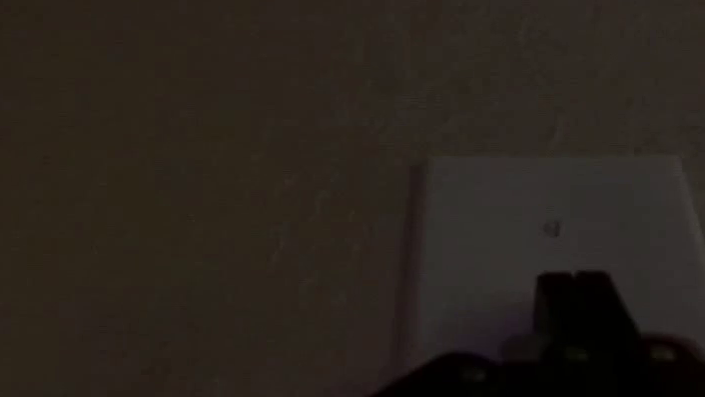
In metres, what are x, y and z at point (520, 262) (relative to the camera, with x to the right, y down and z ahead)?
(0.046, 0.017, 0.194)

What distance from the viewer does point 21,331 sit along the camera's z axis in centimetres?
20.1

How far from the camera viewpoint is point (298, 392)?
175mm

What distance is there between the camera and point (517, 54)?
0.878ft

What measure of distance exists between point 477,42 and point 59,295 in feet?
0.55

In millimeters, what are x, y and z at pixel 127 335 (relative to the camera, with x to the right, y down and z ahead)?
(-57, 36, 195)

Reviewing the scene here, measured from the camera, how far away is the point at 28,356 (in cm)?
19.5

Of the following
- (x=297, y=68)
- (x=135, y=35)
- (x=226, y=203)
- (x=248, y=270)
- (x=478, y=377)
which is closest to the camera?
(x=478, y=377)

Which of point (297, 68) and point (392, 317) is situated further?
point (297, 68)

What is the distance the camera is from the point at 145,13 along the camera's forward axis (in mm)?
321

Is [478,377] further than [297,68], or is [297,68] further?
[297,68]

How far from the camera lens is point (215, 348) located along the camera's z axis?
18.8 centimetres

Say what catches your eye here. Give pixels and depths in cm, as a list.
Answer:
- switch (557, 253): 19.4 cm

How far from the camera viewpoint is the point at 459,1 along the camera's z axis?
0.30 metres

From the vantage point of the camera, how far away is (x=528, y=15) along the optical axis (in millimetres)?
287

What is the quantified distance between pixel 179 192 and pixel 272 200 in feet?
0.10

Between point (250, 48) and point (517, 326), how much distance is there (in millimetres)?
164

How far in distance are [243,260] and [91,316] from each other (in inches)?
1.62
